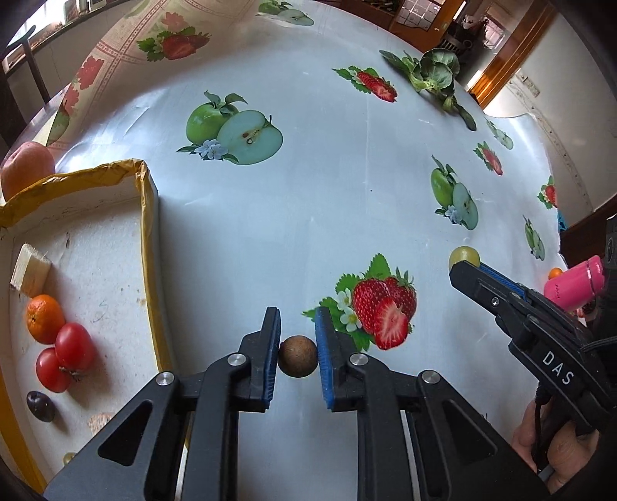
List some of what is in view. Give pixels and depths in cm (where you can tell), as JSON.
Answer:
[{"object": "peach-coloured fruit", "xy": [25, 170]}, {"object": "small brown round fruit", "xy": [298, 355], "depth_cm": 10.4}, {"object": "grape", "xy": [464, 256], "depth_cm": 11.9}, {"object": "dark plum", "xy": [40, 405]}, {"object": "mandarin", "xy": [44, 318]}, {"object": "small orange fruit", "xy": [555, 272]}]

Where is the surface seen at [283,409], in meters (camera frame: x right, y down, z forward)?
(-0.009, 0.099, 0.127)

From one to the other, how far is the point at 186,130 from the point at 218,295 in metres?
0.15

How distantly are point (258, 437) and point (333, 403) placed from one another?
0.299 ft

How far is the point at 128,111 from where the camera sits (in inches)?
6.54

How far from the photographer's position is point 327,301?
160 mm

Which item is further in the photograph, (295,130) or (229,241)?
(295,130)

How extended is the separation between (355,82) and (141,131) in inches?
9.44

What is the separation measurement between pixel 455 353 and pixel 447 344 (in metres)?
0.01

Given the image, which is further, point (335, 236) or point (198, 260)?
point (335, 236)

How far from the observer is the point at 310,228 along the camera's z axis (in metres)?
0.18

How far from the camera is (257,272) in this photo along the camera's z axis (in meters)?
0.16

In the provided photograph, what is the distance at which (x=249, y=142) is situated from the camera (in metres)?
0.18

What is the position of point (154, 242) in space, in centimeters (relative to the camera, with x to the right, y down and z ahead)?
(-8.9, -0.7, 12.9)

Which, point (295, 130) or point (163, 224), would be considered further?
point (295, 130)

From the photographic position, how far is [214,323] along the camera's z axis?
138 millimetres

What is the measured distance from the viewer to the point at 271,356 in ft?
0.28

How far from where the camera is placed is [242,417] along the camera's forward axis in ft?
0.39
